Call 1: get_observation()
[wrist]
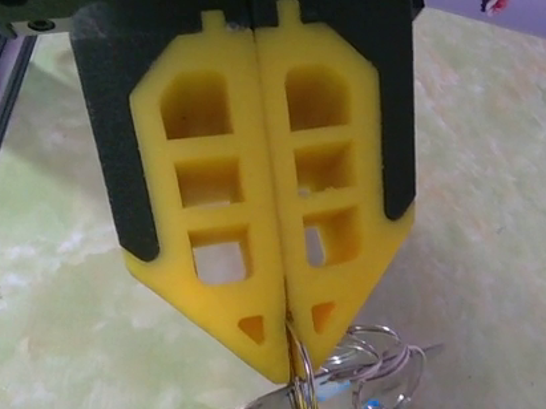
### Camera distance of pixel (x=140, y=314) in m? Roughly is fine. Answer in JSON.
{"estimate_m": 0.28}

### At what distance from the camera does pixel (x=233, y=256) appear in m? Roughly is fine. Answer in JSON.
{"estimate_m": 0.09}

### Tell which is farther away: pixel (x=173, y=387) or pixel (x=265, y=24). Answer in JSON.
{"estimate": "pixel (x=173, y=387)"}

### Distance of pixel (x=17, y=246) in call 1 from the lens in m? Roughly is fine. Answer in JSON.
{"estimate_m": 0.29}

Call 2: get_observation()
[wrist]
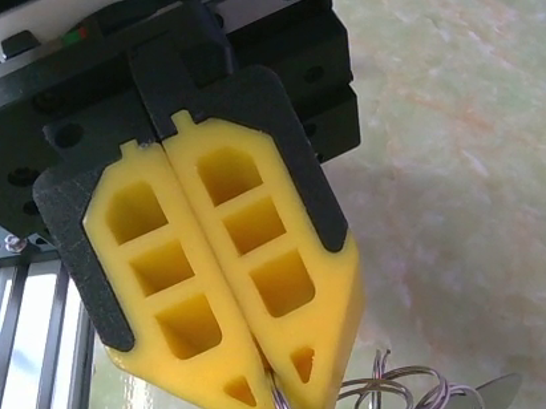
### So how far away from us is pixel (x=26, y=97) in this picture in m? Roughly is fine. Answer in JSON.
{"estimate_m": 0.11}

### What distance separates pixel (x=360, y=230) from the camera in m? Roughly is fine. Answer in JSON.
{"estimate_m": 0.34}

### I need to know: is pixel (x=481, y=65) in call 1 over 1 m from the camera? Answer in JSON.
{"estimate": false}

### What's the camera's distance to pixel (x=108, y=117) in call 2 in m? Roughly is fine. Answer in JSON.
{"estimate_m": 0.11}

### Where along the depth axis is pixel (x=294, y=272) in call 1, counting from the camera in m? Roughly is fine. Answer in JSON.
{"estimate_m": 0.09}

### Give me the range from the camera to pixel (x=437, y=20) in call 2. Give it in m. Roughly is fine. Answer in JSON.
{"estimate_m": 0.49}

